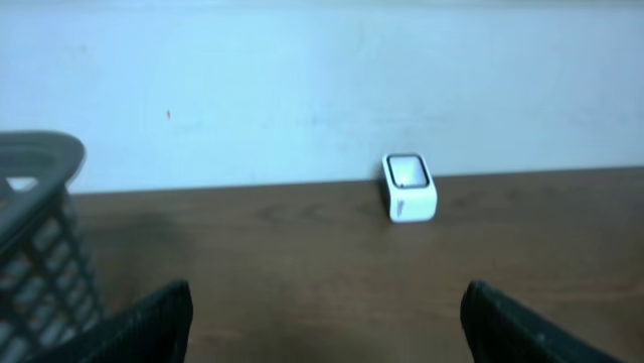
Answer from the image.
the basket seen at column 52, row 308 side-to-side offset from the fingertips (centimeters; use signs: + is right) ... -21.1
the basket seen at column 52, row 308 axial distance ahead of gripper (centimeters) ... 11.2
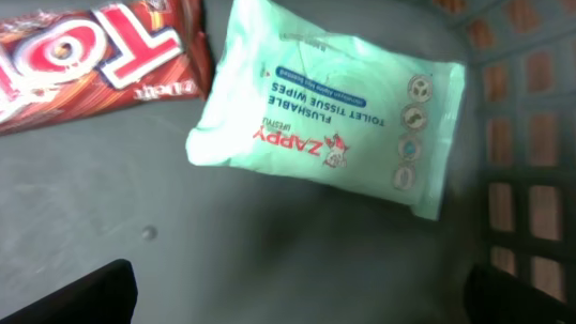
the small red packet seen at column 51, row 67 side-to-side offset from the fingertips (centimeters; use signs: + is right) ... -10.2
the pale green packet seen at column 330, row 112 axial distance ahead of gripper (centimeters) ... 9.8
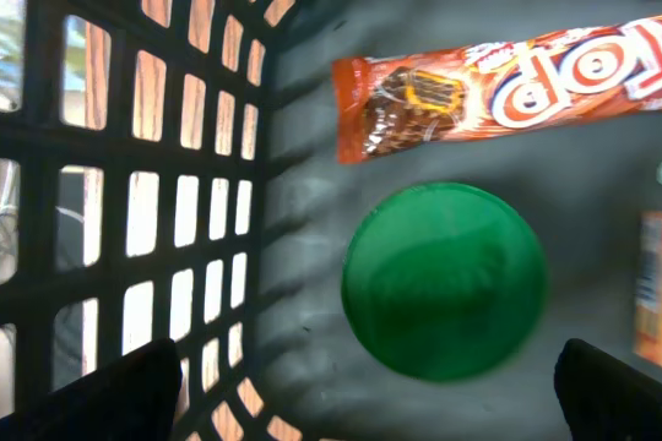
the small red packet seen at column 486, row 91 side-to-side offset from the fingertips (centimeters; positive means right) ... +5.9
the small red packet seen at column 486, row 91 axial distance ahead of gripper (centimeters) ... 12.9
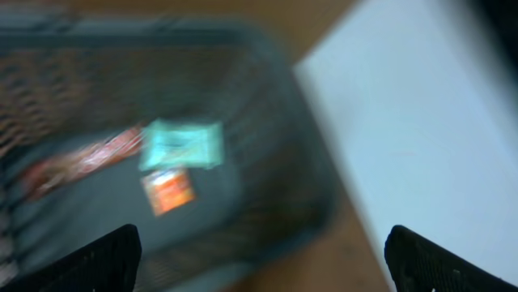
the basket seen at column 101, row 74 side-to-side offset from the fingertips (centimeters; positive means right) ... -19.2
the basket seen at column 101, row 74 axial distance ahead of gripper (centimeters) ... 24.9
